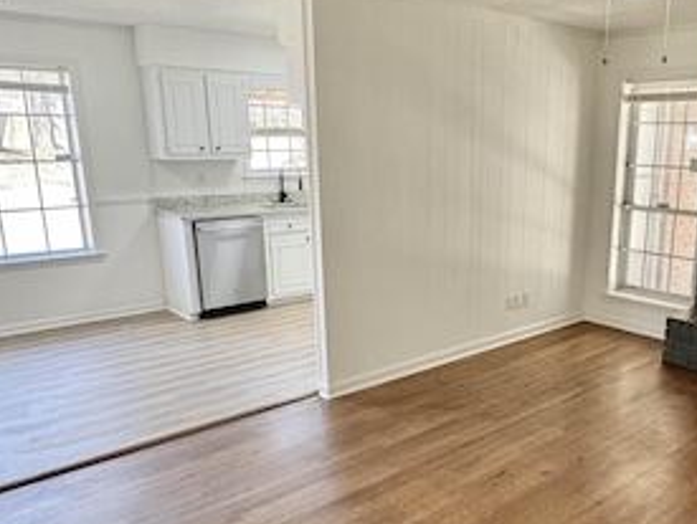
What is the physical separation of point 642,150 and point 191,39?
3.87 m

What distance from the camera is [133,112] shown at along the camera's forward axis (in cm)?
610

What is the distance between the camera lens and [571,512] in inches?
103

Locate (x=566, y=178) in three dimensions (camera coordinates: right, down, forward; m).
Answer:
(1.83, -0.68, 5.15)

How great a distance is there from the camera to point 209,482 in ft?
10.5

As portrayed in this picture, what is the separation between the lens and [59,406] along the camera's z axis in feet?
13.9

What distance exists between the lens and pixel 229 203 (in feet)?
21.2

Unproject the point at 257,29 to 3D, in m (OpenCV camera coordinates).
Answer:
(-0.67, -1.94, 5.93)

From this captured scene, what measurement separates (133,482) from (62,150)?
3.53 metres

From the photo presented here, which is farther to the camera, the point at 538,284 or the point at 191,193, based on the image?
the point at 191,193

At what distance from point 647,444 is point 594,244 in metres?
2.57

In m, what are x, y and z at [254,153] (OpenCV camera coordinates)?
(-0.81, -1.03, 6.78)

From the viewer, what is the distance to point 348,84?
12.9 feet

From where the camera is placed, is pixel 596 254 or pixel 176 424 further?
pixel 596 254

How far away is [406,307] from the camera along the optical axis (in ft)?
14.5

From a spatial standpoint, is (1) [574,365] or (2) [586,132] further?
(2) [586,132]

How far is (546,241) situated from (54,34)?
4.15 meters

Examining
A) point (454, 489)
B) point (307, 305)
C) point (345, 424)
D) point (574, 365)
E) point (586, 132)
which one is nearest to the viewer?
point (454, 489)

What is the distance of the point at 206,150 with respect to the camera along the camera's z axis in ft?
20.6

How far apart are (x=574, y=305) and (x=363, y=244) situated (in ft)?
7.86

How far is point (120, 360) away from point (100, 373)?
26 cm

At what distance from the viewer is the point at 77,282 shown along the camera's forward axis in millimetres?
6037

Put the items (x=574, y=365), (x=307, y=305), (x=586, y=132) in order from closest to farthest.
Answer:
(x=574, y=365)
(x=586, y=132)
(x=307, y=305)
